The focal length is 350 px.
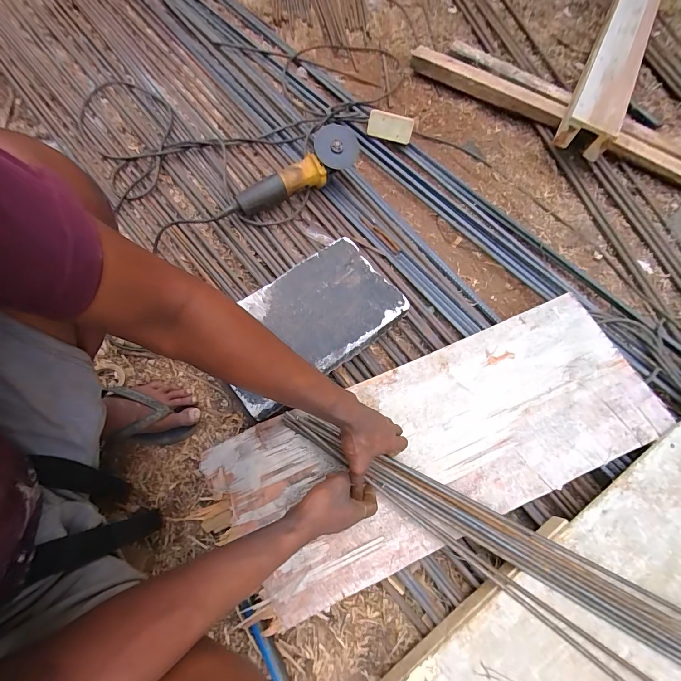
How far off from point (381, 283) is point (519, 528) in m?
0.477

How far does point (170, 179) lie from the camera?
2.812 feet

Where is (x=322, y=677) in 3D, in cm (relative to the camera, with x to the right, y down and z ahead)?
(-2.9, 52.3, 49.7)

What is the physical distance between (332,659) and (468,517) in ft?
1.019

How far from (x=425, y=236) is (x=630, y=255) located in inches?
19.96

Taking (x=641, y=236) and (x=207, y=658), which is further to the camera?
(x=641, y=236)

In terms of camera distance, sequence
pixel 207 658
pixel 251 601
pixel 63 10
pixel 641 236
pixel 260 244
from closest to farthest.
pixel 207 658
pixel 251 601
pixel 260 244
pixel 641 236
pixel 63 10

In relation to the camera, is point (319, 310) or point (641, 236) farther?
point (641, 236)

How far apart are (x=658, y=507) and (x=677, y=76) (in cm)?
136.3

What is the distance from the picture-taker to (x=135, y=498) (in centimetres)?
58.1

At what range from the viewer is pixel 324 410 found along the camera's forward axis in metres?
0.434

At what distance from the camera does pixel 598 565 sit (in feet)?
1.695

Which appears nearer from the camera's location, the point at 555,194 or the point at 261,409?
the point at 261,409

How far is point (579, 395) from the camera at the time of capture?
64.3 centimetres

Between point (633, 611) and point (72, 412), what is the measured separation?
2.663 feet

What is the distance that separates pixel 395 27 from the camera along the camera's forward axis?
1225 millimetres

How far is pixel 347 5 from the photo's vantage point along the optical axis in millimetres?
1247

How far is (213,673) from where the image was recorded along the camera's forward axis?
28.8 centimetres

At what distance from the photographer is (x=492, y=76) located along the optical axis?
1083 mm

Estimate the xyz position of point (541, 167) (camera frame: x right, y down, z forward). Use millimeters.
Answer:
(536, -454, 990)

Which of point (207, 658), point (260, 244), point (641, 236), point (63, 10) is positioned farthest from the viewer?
point (63, 10)

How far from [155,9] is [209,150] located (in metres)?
0.579

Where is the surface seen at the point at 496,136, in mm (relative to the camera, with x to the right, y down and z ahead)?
(438, -569, 1052)
